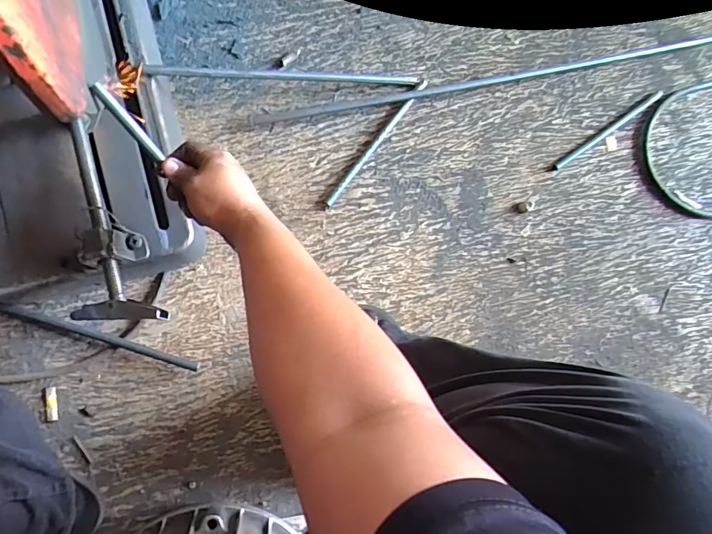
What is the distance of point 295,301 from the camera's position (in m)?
0.323

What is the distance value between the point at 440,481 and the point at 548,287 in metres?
0.567

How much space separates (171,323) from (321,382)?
15.69 inches

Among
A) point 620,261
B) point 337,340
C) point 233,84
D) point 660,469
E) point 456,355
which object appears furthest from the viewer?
point 620,261

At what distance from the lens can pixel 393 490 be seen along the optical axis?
0.207 m

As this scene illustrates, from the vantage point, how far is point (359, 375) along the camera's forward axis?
0.278 meters

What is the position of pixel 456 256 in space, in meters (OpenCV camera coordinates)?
(0.153, -0.016, 0.684)

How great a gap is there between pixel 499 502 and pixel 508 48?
28.91 inches

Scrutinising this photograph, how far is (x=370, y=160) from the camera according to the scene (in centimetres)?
67.7

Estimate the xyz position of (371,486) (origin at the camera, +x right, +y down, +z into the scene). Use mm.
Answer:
(8, 104, 214)

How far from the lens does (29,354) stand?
22.54 inches

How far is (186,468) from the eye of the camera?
23.08 inches

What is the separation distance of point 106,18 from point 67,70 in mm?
348

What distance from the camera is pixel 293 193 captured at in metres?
0.654

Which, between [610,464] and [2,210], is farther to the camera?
[2,210]

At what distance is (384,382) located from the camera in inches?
10.79

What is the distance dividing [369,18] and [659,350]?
0.700 metres

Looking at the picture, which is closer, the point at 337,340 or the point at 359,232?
the point at 337,340

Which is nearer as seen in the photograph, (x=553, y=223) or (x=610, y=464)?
(x=610, y=464)

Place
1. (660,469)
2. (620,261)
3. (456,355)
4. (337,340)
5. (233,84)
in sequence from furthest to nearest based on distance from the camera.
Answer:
(620,261) → (233,84) → (456,355) → (337,340) → (660,469)

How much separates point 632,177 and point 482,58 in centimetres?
31.8

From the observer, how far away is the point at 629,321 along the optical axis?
718 millimetres

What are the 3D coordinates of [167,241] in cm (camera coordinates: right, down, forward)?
(-23.1, -3.1, 55.1)
